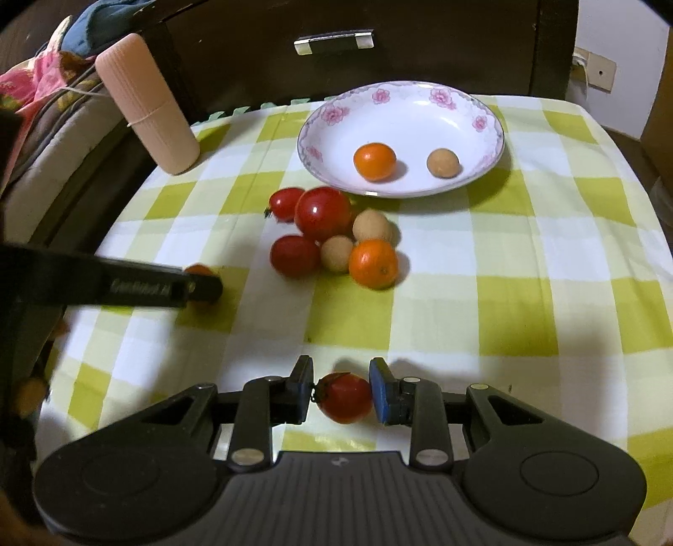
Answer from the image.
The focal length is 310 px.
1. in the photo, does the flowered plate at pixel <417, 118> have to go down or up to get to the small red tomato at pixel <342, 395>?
Down.
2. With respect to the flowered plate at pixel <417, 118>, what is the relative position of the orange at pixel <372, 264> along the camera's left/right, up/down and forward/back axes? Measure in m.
0.058 m left, 0.158 m down, 0.087 m back.
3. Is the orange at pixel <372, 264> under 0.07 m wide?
Yes.
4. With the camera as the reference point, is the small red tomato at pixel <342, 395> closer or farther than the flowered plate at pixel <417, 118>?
Closer.
